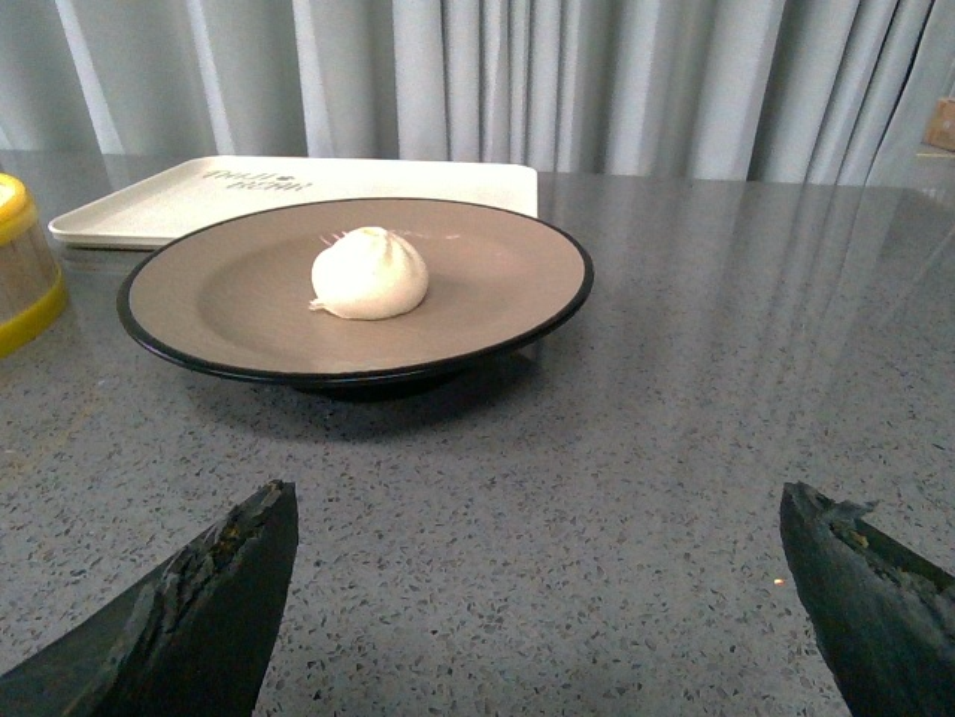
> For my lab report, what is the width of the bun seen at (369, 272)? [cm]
5.8
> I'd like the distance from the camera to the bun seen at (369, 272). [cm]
28.4
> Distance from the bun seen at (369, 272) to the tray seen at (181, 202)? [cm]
37.0
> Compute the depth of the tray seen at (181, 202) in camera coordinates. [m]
0.555
